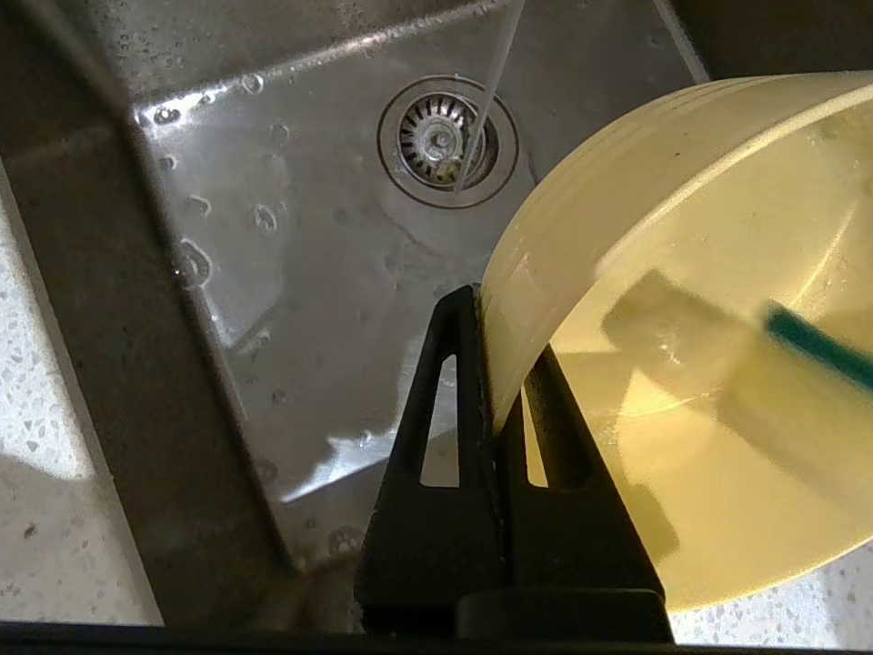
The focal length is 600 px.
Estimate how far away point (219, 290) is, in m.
0.467
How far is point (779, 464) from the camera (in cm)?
16.0
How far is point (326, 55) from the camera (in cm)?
50.8
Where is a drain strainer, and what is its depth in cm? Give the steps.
Location: (432, 112)
Opposite edges: (378, 142), (517, 142)
Size in the image = 517 - 378 = 139 px
True size: about 12.0 cm
Distance = focal length * true size / size in the image = 600 * 12.0 / 139 = 51.8 cm
